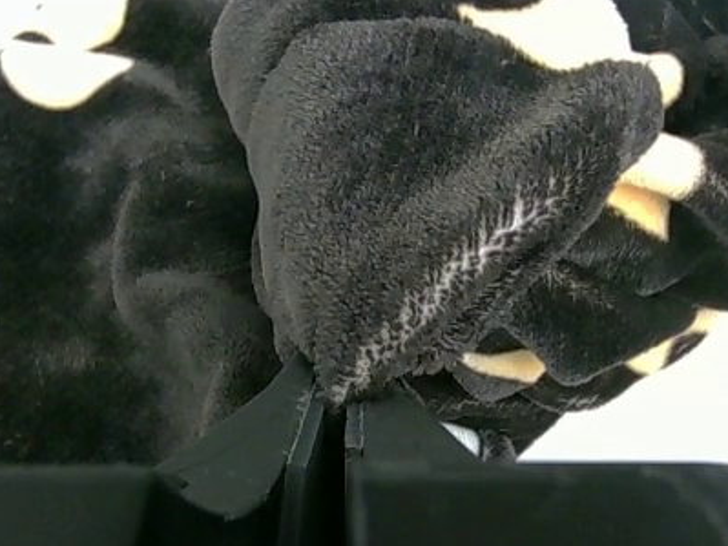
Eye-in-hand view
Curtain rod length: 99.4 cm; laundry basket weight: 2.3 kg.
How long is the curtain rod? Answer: The curtain rod is 99.4 cm long.
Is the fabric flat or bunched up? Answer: Bunched up, with folds
What's the range from the camera to the spot at pixel x=405, y=168? Answer: approx. 13 cm
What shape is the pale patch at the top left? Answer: Rounded, with a pointed end
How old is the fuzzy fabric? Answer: Can't tell from the photo
